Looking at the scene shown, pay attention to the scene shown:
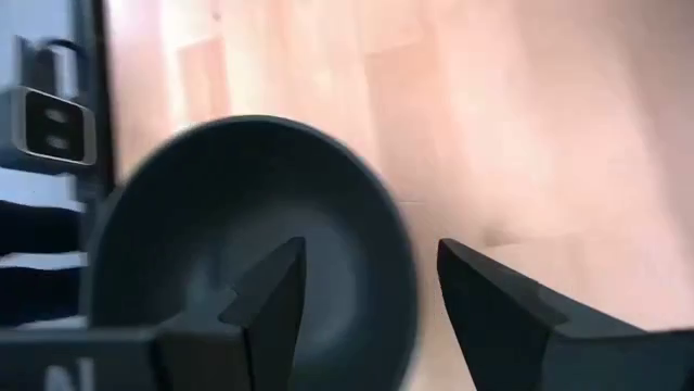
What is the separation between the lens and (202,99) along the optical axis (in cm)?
24.9

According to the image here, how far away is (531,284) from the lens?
0.073m

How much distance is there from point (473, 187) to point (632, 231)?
84mm

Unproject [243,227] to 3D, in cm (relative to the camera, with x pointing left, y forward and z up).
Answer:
(6.3, 21.5, -2.0)

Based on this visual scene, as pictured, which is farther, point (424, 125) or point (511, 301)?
point (424, 125)

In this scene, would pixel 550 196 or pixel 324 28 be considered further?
pixel 324 28

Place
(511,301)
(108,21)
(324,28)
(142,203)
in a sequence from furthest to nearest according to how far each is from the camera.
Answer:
(108,21), (324,28), (142,203), (511,301)

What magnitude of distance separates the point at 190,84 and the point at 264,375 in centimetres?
23.8

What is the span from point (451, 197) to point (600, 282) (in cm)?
8.9

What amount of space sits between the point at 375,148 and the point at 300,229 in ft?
0.223

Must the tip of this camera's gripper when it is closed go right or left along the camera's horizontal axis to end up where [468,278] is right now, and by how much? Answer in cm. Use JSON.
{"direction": "right", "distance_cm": 1.9}

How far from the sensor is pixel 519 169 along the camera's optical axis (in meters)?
0.200

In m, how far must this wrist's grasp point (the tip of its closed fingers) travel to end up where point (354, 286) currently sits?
0.103

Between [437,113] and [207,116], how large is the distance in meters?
0.156

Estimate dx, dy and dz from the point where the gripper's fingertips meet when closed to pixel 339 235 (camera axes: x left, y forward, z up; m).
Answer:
(0.015, 0.101, -0.006)

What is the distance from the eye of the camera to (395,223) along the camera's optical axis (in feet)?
0.525

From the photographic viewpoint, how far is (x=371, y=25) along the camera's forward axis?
0.229 m

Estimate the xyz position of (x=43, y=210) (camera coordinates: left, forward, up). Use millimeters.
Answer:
(223, 257, -12)

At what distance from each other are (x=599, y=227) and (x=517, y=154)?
57 mm

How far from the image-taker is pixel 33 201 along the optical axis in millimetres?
259

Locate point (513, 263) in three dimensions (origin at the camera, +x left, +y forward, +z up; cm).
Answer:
(-9.2, 19.6, -3.9)

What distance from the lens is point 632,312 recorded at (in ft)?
0.595

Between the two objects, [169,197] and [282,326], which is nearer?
[282,326]

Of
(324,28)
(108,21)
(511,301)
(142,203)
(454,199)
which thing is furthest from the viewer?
(108,21)

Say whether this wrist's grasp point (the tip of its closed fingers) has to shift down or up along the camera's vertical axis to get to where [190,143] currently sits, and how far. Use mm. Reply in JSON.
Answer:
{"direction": "up", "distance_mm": 43}

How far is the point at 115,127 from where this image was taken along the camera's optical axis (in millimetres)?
262

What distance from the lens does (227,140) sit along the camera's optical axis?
17.3 centimetres
